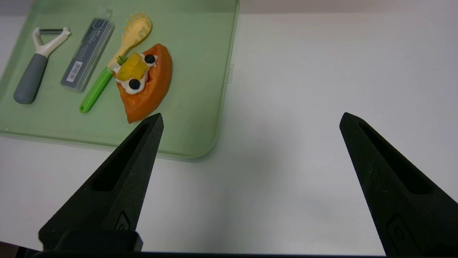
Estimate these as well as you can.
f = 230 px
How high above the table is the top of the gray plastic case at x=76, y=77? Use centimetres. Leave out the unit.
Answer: 1.7
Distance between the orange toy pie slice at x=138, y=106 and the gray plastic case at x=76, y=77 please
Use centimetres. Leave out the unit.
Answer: 13.7
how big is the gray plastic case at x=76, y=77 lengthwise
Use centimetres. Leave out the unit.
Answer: 12.6
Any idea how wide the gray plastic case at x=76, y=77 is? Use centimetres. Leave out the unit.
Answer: 3.6
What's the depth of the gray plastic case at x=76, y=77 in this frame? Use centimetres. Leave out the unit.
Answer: 34.6
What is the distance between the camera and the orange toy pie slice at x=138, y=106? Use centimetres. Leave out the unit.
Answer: 29.1
